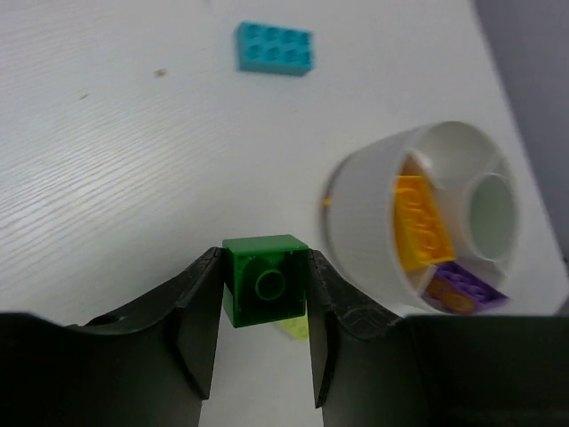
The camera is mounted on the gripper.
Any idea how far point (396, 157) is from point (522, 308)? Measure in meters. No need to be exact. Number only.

0.36

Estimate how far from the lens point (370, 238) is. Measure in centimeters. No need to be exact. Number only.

24

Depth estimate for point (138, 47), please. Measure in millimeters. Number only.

251

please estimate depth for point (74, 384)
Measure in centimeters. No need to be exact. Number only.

4

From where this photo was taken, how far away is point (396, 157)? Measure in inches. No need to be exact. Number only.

9

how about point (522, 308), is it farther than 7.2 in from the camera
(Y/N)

Y.

